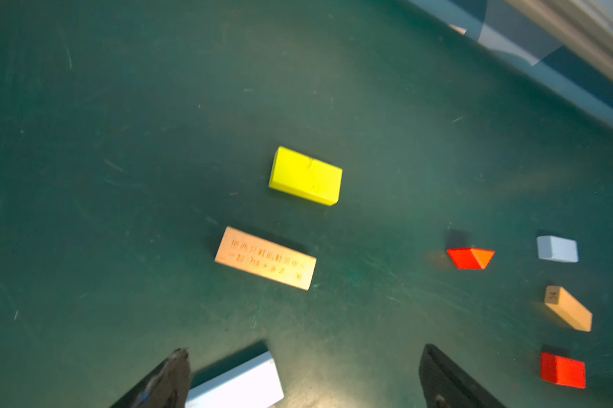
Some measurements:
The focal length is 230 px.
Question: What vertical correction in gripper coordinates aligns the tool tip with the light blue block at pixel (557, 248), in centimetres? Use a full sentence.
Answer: The up/down move of the end effector in its own frame that lines it up with the light blue block at pixel (557, 248) is 9.1 cm down.

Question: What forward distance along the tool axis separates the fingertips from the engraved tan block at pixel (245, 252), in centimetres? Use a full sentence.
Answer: The forward offset of the engraved tan block at pixel (245, 252) from the gripper's fingertips along the approach axis is 7.6 cm.

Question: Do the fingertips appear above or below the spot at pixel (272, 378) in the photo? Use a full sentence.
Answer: In the photo, the fingertips are above the spot at pixel (272, 378).

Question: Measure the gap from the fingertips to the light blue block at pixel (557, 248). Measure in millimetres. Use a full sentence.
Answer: Measured from the fingertips, the light blue block at pixel (557, 248) is 390 mm away.

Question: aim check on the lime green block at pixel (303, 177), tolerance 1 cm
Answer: No.

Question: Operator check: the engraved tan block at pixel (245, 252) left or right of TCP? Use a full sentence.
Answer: The side of the gripper that the engraved tan block at pixel (245, 252) is on is the left.

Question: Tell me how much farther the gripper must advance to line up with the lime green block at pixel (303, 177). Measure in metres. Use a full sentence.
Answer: The approach-axis offset between the TCP and the lime green block at pixel (303, 177) is 0.115 m.

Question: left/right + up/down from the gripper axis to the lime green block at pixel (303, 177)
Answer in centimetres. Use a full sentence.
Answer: To line the gripper up with the lime green block at pixel (303, 177) in its own frame, it should move 0.3 cm to the left and 2.6 cm up.

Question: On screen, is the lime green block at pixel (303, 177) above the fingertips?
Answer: Yes.

